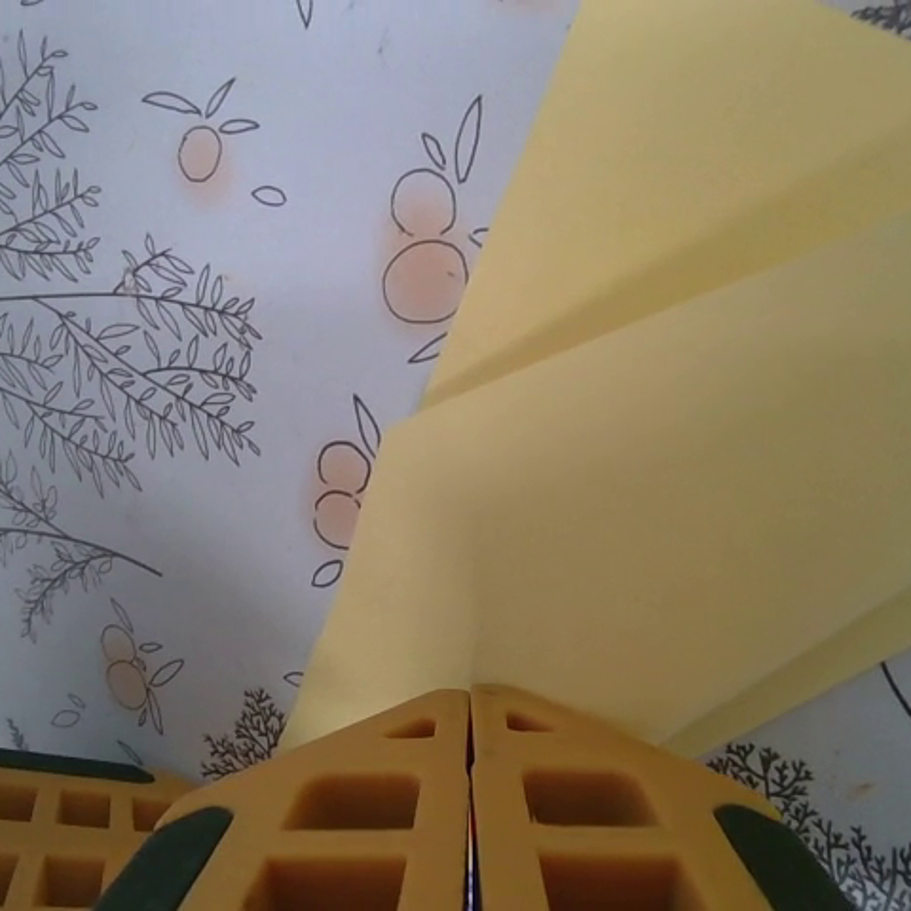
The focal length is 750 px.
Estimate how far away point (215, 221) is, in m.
0.112
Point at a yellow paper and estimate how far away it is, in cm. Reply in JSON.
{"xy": [640, 522], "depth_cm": 7.9}
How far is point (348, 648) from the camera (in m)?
0.104
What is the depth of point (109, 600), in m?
0.136
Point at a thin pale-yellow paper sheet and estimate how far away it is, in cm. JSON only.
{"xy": [686, 492], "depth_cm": 7.7}
